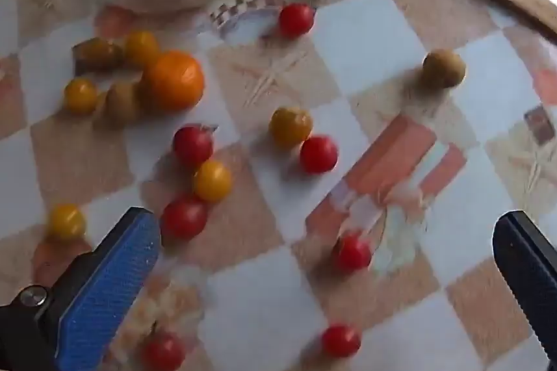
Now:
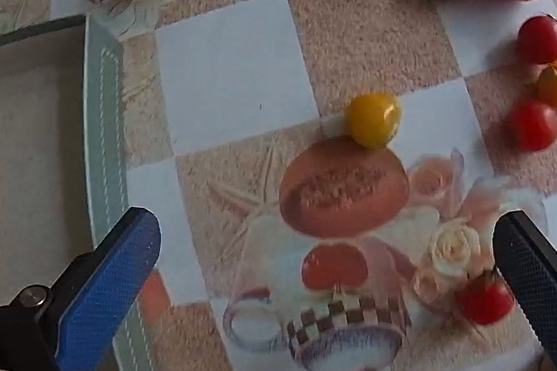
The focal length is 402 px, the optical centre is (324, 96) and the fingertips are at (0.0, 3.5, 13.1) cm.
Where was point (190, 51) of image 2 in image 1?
out of view
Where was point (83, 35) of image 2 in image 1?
out of view
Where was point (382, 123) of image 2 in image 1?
[67, 225]
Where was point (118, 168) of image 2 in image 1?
out of view
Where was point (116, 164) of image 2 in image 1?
out of view
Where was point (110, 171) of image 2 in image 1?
out of view
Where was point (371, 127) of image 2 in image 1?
[62, 228]
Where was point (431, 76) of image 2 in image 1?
[113, 185]
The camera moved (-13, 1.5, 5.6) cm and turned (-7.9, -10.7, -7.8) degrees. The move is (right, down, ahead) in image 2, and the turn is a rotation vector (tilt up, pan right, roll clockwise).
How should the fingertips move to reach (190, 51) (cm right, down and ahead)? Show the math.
Match in image 1: out of view, so can't triangulate
Depth by eye ≈ 17.7 cm
Right of the camera ≈ -6.2 cm
Down from the camera ≈ -2.1 cm
Offset = (right, down, depth) - fingertips = (-6.2, -2.1, 17.7) - (0.0, 3.5, 13.1) = (-6.2, -5.6, 4.6) cm
Is that point where the fingertips would close? no
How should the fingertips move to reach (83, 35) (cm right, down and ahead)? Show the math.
Match in image 1: out of view, so can't triangulate
Depth by eye ≈ 15.9 cm
Right of the camera ≈ -11.0 cm
Down from the camera ≈ -2.8 cm
Offset = (right, down, depth) - fingertips = (-11.0, -2.8, 15.9) - (0.0, 3.5, 13.1) = (-11.0, -6.3, 2.8) cm
Is that point where the fingertips would close? no
